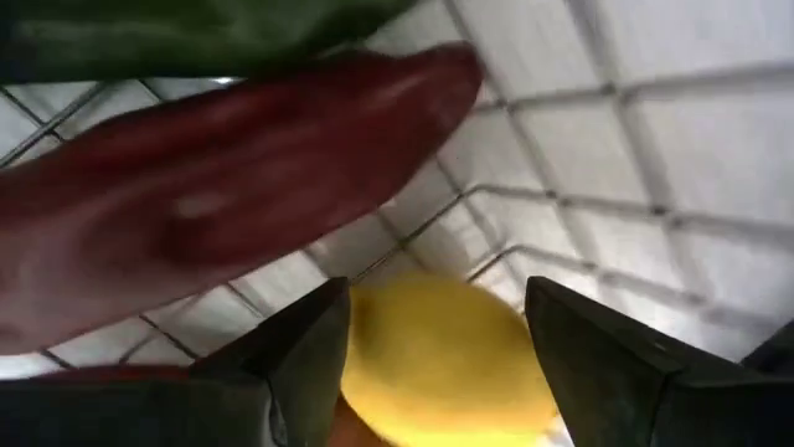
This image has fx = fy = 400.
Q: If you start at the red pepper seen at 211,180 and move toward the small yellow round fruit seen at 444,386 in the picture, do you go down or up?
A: down
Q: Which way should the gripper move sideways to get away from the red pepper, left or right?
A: right
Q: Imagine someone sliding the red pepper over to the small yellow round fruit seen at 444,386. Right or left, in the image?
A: right
